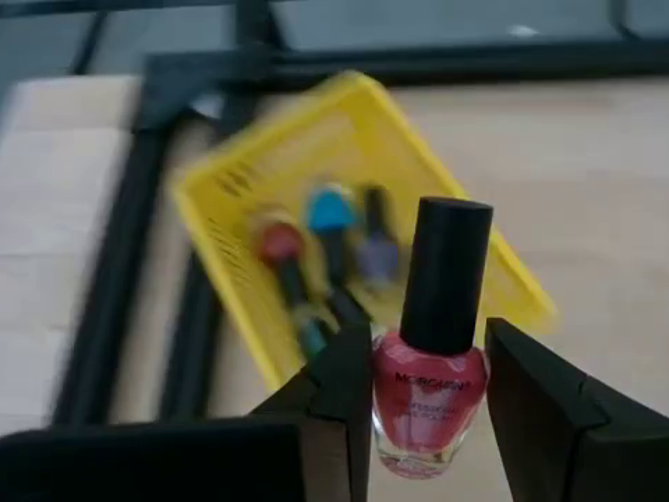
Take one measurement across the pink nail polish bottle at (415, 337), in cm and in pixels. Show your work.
Physical size ≈ 1.8 cm
Opposite edges: (381, 337), (473, 339)
Size in the image = √((473 − 381)² + (339 − 337)²) = 92 px
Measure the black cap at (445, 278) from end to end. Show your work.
Physical size ≈ 2.8 cm
Opposite edges: (434, 353), (457, 200)
Size in the image = √((457 − 434)² + (353 − 200)²) = 155 px
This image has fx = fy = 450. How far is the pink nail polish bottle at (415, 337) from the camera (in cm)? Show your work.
Depth = focal length × physical size ÷ size in the image = 450 × 1.8 ÷ 92 = 8.8 cm
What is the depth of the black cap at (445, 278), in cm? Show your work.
Depth = focal length × physical size ÷ size in the image = 450 × 2.8 ÷ 155 = 8.1 cm
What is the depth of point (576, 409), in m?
0.064
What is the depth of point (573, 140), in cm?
26.6
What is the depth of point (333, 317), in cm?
23.1
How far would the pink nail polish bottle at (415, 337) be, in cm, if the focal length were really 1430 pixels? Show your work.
Depth = focal length × physical size ÷ size in the image = 1430 × 1.8 ÷ 92 = 28.0 cm
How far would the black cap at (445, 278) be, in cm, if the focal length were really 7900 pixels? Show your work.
Depth = focal length × physical size ÷ size in the image = 7900 × 2.8 ÷ 155 = 142.7 cm
